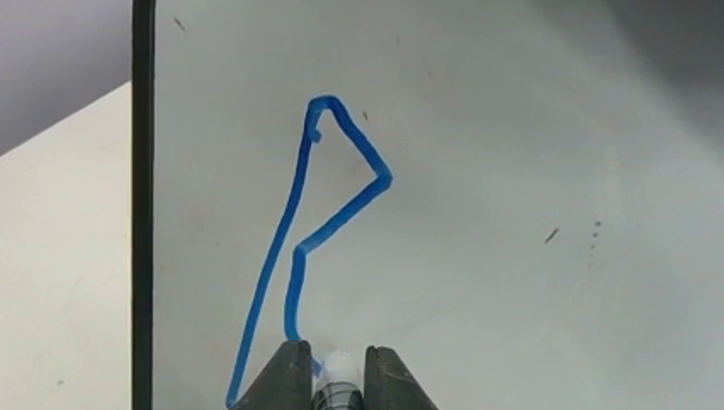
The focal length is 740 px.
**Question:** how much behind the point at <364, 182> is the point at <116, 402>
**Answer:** 20 centimetres.

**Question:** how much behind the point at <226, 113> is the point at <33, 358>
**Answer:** 22 centimetres.

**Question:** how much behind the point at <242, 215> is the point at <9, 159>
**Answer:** 33 centimetres.

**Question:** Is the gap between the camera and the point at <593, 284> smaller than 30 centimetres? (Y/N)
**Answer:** Y.

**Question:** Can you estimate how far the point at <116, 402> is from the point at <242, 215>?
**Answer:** 24 centimetres.

